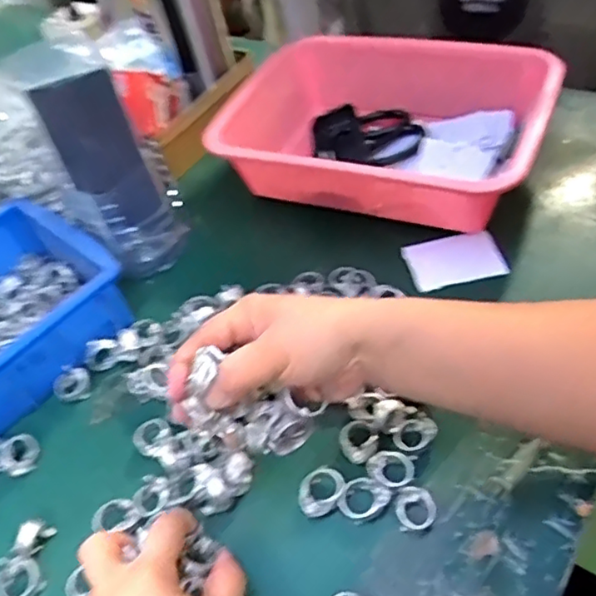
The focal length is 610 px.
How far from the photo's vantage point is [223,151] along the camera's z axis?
0.57m

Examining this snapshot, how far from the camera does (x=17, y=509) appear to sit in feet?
1.46

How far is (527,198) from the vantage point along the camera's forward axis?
1.853ft

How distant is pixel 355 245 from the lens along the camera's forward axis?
60.9 cm

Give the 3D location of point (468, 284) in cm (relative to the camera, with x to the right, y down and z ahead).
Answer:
(14.7, -1.2, 52.8)

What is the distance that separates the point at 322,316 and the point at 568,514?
203 mm

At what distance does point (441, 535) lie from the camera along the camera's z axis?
1.277 ft

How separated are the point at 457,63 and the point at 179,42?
11.71 inches

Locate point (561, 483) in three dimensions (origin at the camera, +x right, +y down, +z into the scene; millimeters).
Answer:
(169, 119, 394)

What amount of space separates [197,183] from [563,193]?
362 millimetres

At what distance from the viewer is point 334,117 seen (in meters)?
0.62

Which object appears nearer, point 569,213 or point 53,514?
point 53,514

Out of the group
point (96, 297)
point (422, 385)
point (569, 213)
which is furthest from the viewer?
point (569, 213)

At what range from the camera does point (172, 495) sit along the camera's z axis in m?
0.43

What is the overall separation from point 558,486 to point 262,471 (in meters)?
0.20

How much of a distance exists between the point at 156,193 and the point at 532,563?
1.385 ft

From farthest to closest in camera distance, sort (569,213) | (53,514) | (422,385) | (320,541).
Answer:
(569,213), (53,514), (320,541), (422,385)

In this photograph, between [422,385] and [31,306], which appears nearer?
[422,385]

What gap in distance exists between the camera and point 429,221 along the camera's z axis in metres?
0.55

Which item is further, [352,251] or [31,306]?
[352,251]

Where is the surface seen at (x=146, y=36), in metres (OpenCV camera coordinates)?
(-0.184, -0.316, 0.741)

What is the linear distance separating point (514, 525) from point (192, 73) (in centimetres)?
57.1

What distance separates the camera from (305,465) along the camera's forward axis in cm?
42.8
